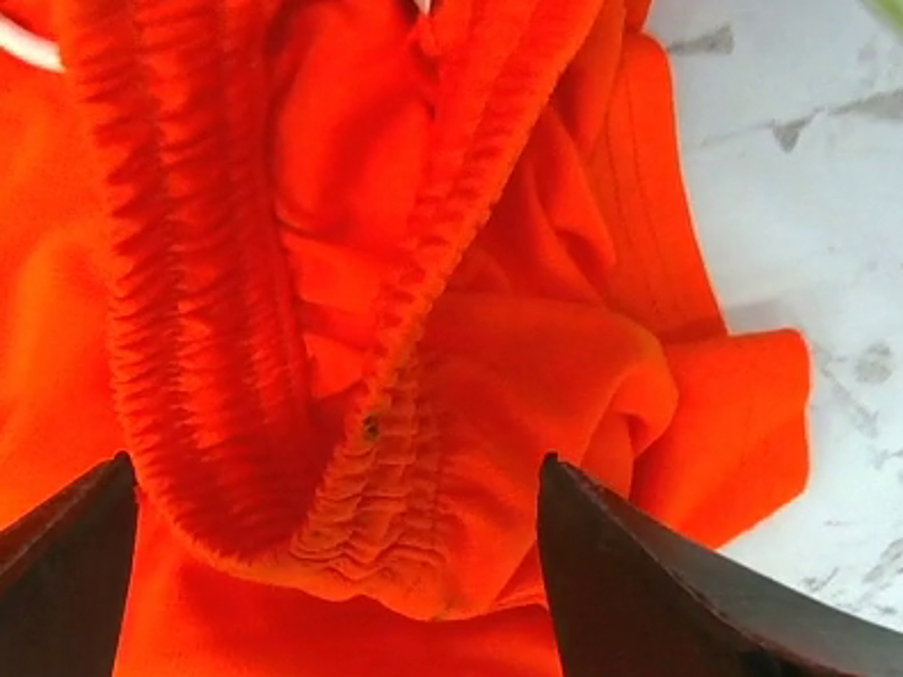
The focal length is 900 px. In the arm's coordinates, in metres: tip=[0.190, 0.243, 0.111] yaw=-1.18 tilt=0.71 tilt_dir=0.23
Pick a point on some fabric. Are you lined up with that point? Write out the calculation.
Fabric: at (334, 252)
Spot straight below the gripper: (302, 402)
Offset right in the image ≈ 0.009 m
Offset up in the image ≈ 0.034 m
Image right, in the arm's axes = (cos(yaw), sin(yaw)) = (cos(-1.18), sin(-1.18)) = (0.381, -0.925)
Image up, in the arm's axes = (-sin(yaw), cos(yaw)) = (0.925, 0.381)
Move = offset right × image right + offset up × image up = 0.009 × (0.381, -0.925) + 0.034 × (0.925, 0.381) = (0.035, 0.005) m
Target = tip + move = (0.190, 0.243) + (0.035, 0.005) = (0.225, 0.248) m
Distance to move = √(0.035² + 0.005²) = 0.035 m
Lined up (within 0.02 m)? 0.035 ≥ 0.02, so no
